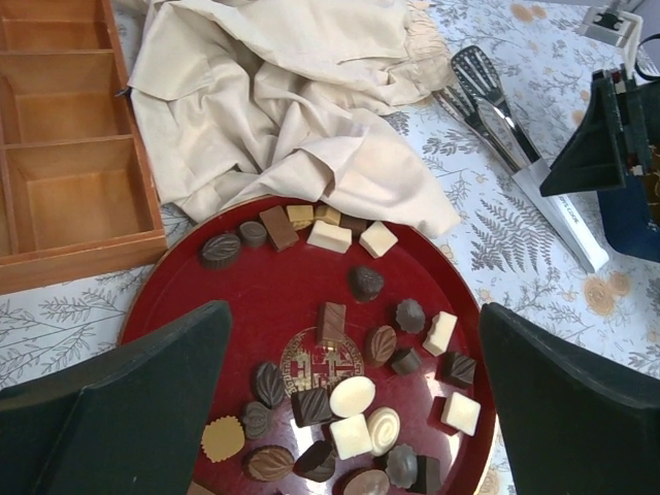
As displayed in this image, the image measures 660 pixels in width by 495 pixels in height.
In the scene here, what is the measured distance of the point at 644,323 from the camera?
47.8 centimetres

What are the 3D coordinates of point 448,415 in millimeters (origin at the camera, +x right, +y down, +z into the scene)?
(97, 138, 356)

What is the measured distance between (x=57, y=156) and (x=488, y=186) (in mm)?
412

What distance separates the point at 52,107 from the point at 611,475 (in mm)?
452

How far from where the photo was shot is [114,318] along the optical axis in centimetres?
33.9

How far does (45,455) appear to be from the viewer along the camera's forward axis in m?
0.065

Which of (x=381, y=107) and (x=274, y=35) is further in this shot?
(x=381, y=107)

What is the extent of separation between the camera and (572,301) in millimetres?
462

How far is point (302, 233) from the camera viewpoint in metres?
0.400

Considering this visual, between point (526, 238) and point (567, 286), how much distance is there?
68 mm

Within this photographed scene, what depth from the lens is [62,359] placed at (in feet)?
1.049

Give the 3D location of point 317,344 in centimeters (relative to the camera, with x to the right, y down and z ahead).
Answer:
(-1.0, 8.0, 36.4)

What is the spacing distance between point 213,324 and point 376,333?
0.249 meters

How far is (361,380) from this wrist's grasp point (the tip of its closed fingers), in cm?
21.8

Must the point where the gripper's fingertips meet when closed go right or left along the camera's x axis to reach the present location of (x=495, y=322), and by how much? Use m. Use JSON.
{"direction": "right", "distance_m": 0.041}

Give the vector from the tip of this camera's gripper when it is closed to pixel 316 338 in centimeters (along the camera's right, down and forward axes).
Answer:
(-1.9, 5.5, 21.7)

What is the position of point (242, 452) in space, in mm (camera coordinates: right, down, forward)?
(-61, 145, 316)

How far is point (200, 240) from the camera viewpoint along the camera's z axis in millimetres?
362

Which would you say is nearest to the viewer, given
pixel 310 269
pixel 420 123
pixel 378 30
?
pixel 310 269

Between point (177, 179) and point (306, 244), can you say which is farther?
point (306, 244)

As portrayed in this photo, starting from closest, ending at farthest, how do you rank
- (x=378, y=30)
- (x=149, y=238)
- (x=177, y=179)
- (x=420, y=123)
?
(x=149, y=238) < (x=177, y=179) < (x=378, y=30) < (x=420, y=123)

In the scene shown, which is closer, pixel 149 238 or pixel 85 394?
pixel 85 394

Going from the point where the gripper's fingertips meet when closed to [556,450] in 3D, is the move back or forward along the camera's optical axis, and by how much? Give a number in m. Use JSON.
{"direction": "back", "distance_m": 0.060}

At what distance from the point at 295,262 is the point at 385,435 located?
159mm

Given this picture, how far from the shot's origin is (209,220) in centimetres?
35.8

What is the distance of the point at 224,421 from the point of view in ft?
1.014

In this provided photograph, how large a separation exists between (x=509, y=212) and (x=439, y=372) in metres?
0.212
